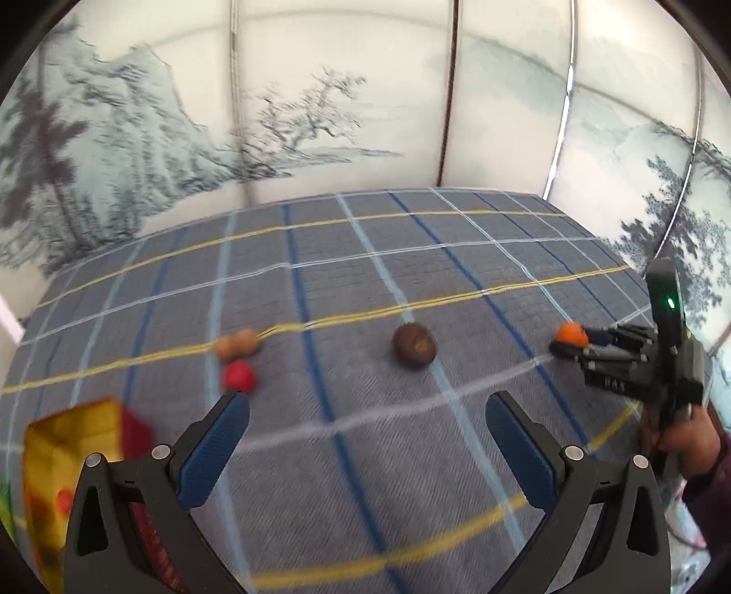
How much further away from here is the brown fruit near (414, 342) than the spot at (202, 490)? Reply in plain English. Behind the spot at (202, 490), at a greater camera distance, sits the brown fruit near (414, 342), by 17.2 centimetres.
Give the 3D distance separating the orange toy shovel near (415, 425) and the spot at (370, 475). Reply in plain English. This image doesn't seem to have an orange toy shovel in it.
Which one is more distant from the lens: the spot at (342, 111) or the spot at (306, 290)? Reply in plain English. Of the spot at (342, 111) and the spot at (306, 290), the one with the larger depth is the spot at (342, 111).
